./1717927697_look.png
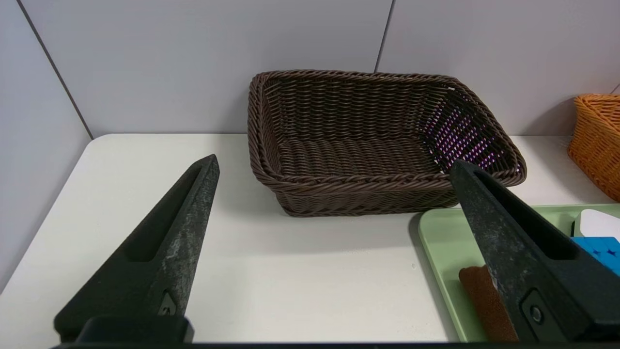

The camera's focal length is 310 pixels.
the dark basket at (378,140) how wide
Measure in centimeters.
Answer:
I'd estimate 19.2cm.
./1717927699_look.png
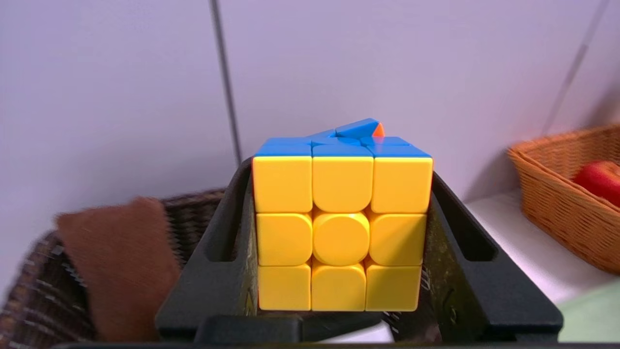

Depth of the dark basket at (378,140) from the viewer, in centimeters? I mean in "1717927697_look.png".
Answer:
The camera is 47.9cm from the dark basket at (378,140).
